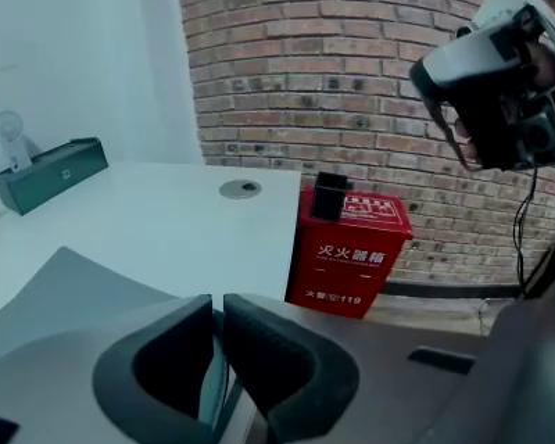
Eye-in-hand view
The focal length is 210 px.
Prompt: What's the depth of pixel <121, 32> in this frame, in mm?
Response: 342 millimeters

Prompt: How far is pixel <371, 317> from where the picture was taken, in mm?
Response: 962 millimeters

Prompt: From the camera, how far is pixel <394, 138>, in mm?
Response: 663 millimeters

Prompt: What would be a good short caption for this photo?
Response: Gripper's view of a white table and red fire extinguisher box

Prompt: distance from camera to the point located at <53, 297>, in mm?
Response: 115 millimeters

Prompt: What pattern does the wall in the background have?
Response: Rows of reddish-brown bricks

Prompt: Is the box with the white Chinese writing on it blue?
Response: No, it's red.

